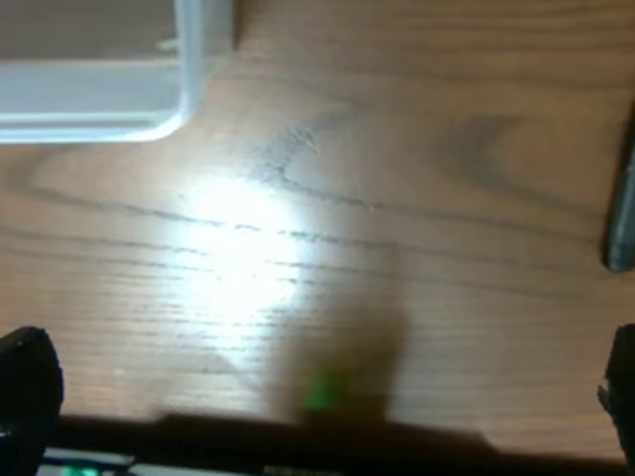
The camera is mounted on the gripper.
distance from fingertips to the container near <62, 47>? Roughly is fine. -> 10 in
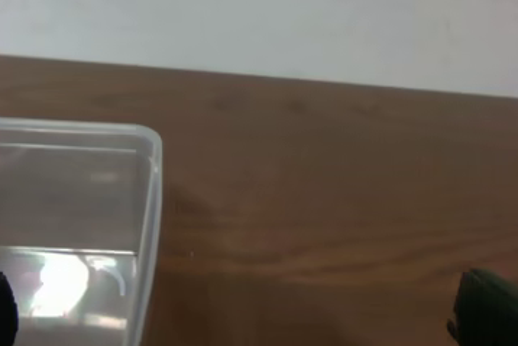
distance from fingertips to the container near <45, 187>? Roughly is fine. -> 9 in
